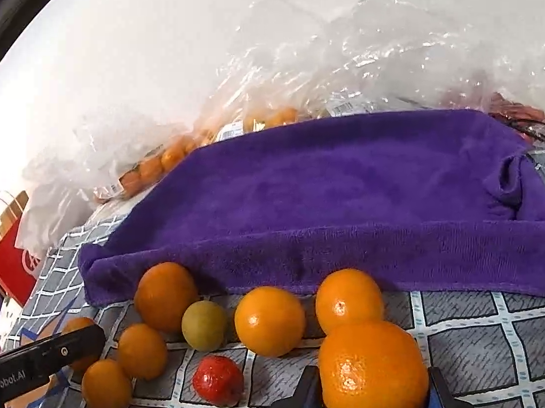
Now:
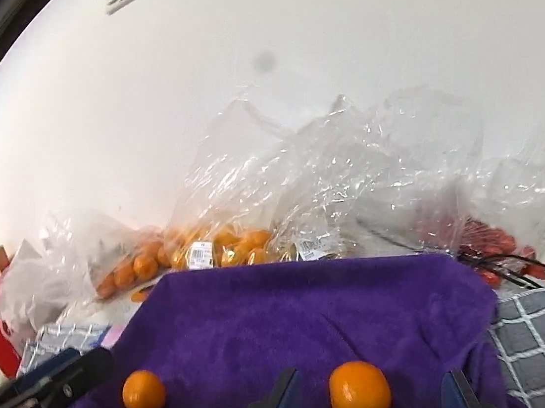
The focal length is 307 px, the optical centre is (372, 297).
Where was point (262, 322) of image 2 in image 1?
[293, 169]
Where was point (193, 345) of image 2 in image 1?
[220, 196]
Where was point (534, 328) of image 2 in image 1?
out of view
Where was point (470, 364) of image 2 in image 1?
[510, 170]
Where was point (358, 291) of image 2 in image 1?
[391, 140]
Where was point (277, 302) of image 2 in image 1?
[310, 154]
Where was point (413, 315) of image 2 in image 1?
[448, 155]
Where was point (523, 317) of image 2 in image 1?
out of view
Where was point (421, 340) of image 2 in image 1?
[457, 168]
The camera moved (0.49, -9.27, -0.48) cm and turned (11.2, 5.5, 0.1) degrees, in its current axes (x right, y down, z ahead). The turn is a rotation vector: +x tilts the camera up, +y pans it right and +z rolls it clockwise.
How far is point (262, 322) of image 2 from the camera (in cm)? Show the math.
Match in image 1: (293, 169)
Lens distortion: too large to triangulate
Estimated depth: about 28.2 cm
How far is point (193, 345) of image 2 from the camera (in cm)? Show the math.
Match in image 1: (220, 196)
Lens distortion: too large to triangulate
Estimated depth: about 25.8 cm
